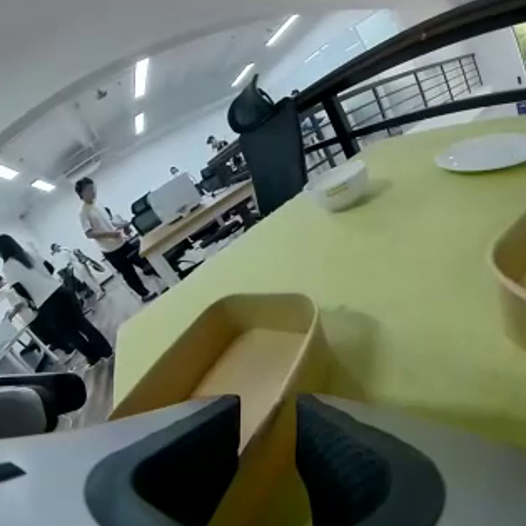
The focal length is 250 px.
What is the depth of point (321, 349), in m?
0.141
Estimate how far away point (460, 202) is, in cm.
22.3
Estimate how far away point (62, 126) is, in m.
3.006
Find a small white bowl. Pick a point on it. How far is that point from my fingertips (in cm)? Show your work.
Where the fingertips would meet: at (252, 387), depth ≈ 10.7 cm
Small white bowl: at (338, 187), depth ≈ 32.1 cm
Forward = object depth - fingertip depth = 32.1 - 10.7 = 21.4 cm
Right of the fingertips ≈ 10.1 cm
Down from the fingertips ≈ -16.2 cm
Total distance = √(forward² + right² + down²) = √(21.4² + 10.1² + (-16.2)²) = 28.7 cm
